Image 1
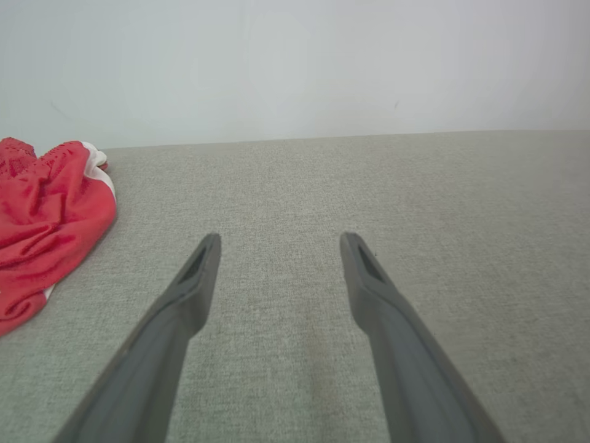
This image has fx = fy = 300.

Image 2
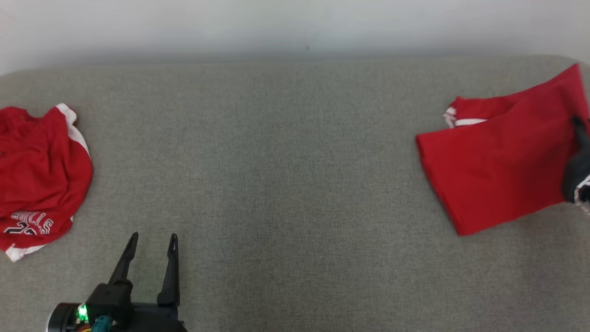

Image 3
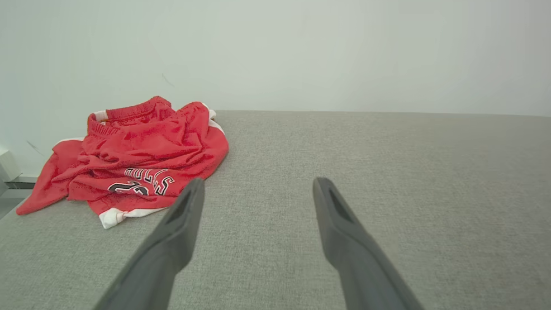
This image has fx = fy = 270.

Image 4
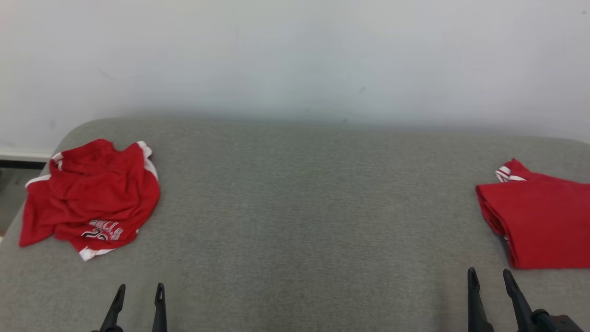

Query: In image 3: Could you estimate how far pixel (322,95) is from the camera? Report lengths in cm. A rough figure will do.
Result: 63 centimeters.
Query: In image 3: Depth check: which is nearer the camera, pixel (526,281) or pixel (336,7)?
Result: Pixel (526,281).
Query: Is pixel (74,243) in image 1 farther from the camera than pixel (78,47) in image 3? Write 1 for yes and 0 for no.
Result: 0
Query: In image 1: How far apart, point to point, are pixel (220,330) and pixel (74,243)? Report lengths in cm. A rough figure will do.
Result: 12 centimeters.
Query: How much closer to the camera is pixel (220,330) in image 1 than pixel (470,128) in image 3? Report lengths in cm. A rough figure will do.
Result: 24 centimeters.
